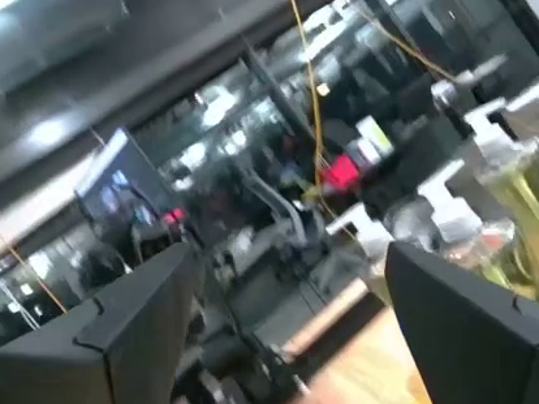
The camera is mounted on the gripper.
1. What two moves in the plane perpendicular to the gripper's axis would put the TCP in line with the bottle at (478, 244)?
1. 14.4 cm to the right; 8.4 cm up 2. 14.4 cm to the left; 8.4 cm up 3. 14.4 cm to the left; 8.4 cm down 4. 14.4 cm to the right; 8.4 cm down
4
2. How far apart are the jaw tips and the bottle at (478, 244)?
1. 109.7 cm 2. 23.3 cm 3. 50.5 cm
2
